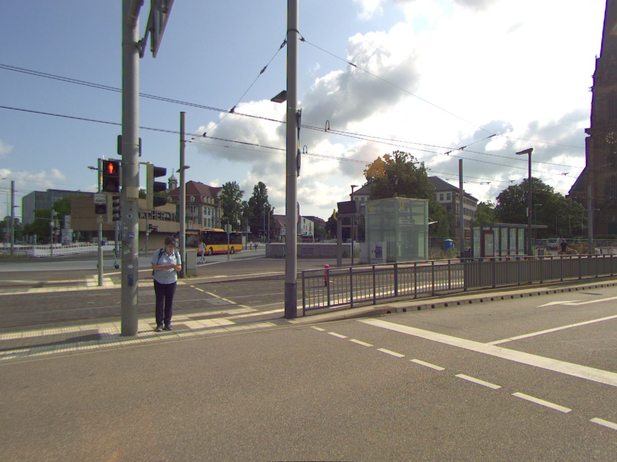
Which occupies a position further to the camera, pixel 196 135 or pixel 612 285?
pixel 612 285

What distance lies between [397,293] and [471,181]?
20.3 metres

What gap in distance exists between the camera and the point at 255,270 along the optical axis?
1902 centimetres

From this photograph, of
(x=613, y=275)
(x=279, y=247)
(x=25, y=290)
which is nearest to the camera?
(x=25, y=290)

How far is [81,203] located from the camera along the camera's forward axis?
185ft

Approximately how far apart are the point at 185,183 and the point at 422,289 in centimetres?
673

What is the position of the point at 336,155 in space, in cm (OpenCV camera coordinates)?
(66, -169, 883)

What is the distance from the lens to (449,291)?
11.0 metres

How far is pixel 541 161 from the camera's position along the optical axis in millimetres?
14011

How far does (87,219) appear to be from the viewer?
56192mm

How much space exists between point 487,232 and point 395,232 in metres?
8.95

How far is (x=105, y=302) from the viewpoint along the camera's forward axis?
1037 centimetres

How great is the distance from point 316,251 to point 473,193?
15.1m

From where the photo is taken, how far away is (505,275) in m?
12.5

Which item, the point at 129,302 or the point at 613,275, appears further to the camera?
the point at 613,275

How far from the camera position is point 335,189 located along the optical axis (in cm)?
883

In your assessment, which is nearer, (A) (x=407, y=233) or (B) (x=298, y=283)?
(B) (x=298, y=283)

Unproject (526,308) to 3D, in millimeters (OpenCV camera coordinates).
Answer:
(5224, 1776, 9006)

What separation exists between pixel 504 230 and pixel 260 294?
25.9 metres

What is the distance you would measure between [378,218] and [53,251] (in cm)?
3272

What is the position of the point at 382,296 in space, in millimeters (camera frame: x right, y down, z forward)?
(1879, 1598, 9597)

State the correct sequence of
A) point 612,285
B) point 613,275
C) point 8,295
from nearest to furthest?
point 8,295, point 612,285, point 613,275

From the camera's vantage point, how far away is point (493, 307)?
932cm
